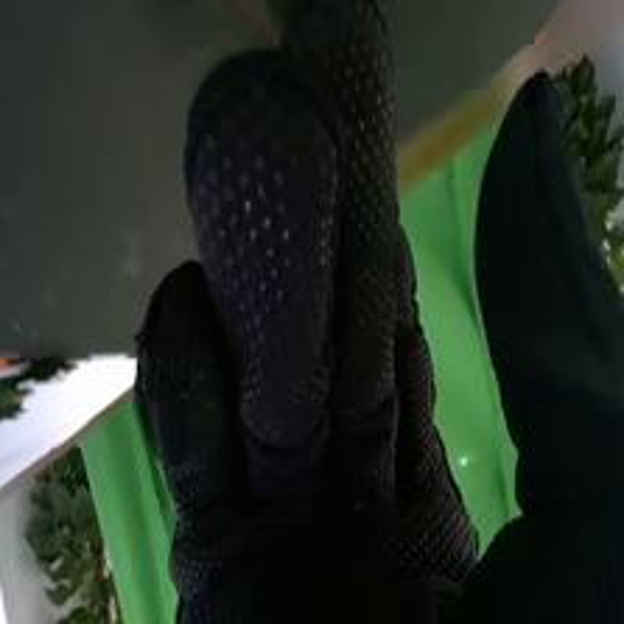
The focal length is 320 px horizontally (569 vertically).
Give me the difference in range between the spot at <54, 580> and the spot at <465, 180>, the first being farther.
about 4.2 feet
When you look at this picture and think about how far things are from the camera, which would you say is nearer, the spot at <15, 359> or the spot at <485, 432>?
the spot at <15, 359>
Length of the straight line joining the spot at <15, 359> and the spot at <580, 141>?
about 9.8 feet
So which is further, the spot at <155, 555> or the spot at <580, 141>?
the spot at <580, 141>
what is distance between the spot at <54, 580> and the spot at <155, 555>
about 6.1 feet
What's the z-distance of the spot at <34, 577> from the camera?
about 7.9 feet
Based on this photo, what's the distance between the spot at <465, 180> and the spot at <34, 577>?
about 10.8 feet
